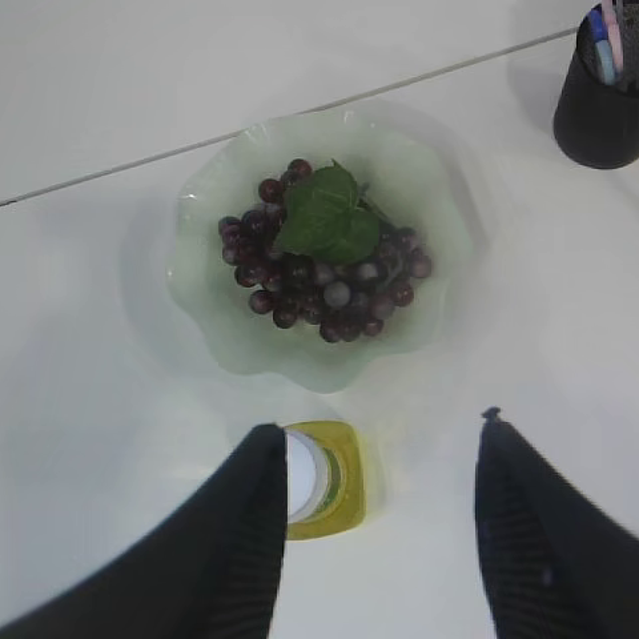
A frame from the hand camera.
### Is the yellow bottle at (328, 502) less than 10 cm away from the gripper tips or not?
Nope.

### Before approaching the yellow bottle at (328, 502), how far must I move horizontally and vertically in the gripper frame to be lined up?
Left: 2.2 cm; down: 13.1 cm.

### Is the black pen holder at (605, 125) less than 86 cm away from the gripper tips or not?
Yep.

